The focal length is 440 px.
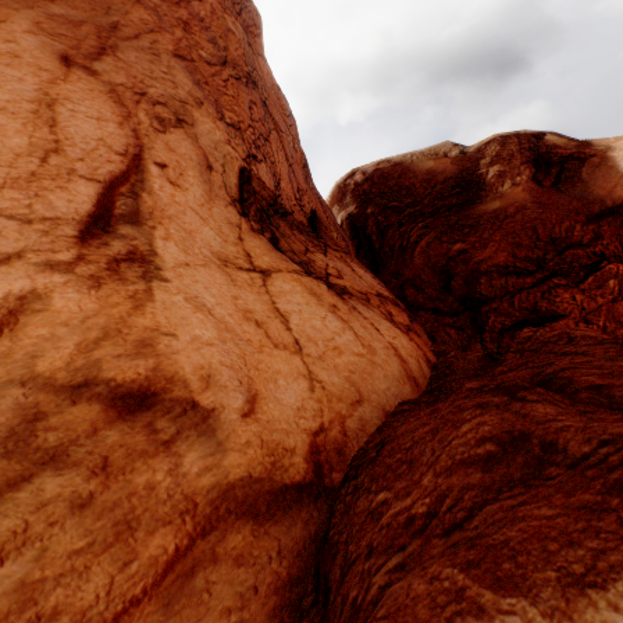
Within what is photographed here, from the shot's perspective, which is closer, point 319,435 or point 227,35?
point 319,435

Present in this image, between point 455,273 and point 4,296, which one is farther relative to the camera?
point 455,273

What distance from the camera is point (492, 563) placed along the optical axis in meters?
3.46

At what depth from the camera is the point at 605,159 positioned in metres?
17.7

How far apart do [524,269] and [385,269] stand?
5207mm

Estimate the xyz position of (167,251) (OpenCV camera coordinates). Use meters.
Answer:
(-2.06, -0.87, 6.13)

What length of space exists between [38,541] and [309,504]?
2811 millimetres

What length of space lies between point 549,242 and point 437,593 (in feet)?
53.1

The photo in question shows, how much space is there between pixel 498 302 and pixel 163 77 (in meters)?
14.2

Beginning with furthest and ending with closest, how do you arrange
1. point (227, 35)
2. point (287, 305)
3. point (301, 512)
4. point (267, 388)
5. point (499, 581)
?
point (227, 35) > point (287, 305) > point (267, 388) > point (301, 512) > point (499, 581)

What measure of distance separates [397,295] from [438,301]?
170 cm

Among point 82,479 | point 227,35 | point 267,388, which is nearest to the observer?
point 82,479

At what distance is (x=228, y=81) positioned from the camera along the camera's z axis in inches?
379

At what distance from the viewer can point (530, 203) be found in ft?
58.4

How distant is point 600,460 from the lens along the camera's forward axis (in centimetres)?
372

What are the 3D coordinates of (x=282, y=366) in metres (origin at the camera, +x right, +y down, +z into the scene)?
(-0.41, 0.72, 6.13)

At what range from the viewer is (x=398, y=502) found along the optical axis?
4759 millimetres

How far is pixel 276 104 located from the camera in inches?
530

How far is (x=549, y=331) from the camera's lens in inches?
259

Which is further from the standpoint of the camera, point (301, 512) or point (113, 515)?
point (301, 512)

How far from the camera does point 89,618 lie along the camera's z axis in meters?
4.00

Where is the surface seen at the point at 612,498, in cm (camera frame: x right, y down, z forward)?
(203, 125, 340)

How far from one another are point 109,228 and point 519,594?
560 cm
